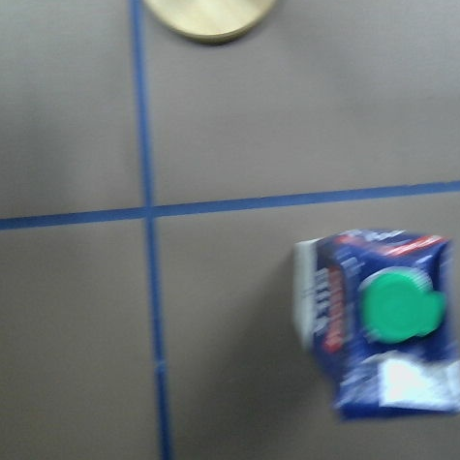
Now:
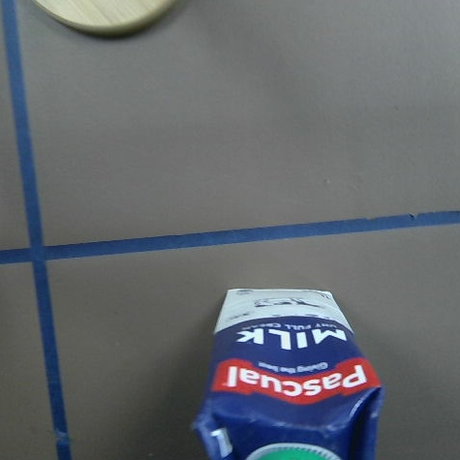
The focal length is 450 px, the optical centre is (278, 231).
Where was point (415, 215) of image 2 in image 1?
[448, 183]
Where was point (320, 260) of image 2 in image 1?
[372, 219]
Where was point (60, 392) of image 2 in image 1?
[162, 325]
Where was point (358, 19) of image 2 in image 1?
[400, 33]
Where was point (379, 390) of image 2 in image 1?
[446, 244]
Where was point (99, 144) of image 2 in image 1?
[200, 126]
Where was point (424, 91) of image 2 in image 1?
[452, 87]
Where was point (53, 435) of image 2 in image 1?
[152, 363]
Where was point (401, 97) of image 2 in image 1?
[434, 91]
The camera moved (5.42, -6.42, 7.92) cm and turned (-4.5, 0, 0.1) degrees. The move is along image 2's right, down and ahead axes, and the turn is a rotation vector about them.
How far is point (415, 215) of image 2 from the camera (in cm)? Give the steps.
Match in image 1: (448, 183)
Lens distortion: small
Corrected for the turn = (448, 183) rotated by (4.5, 0, -0.1) degrees = (450, 147)
Shift in y = 147 - 215 = -68 px
Pixels from centre = 147 - 231 = -84 px
Depth = (focal length * move down - pixels from centre * move ahead) / shift = (450 * (-6.42) - (-84) * 7.92) / (-68) = (-2889 - (-665.28)) / (-68) = -2223.72 / (-68) = 32.7 cm
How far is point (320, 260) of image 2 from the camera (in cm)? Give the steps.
Match in image 1: (372, 219)
Lens distortion: small
Corrected for the turn = (372, 219) rotated by (4.5, 0, -0.1) degrees = (372, 183)
Shift in y = 183 - 260 = -77 px
Pixels from centre = 183 - 231 = -48 px
Depth = (focal length * move down - pixels from centre * move ahead) / shift = (450 * (-6.42) - (-48) * 7.92) / (-77) = (-2889 - (-380.16)) / (-77) = -2508.84 / (-77) = 32.6 cm
